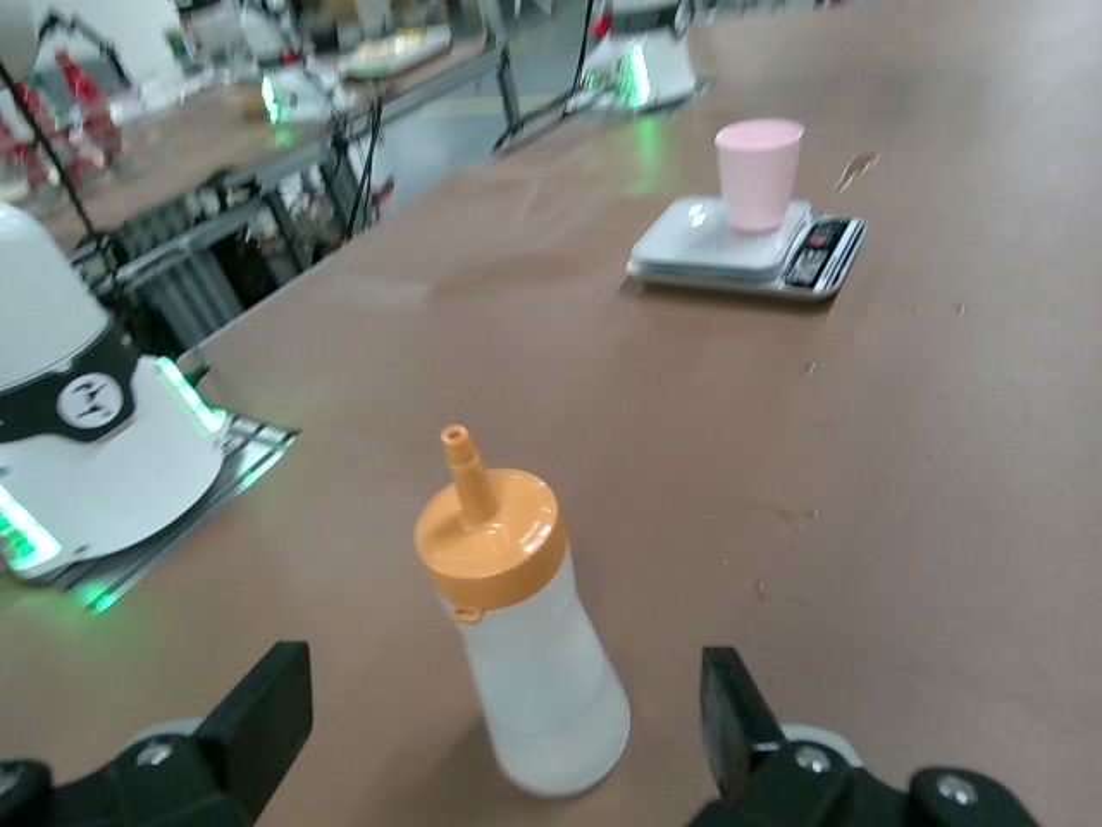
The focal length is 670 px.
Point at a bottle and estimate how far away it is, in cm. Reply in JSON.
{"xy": [519, 653], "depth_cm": 25.3}
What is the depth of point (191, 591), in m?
0.46
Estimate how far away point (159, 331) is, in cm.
140.8
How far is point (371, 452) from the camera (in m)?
0.55
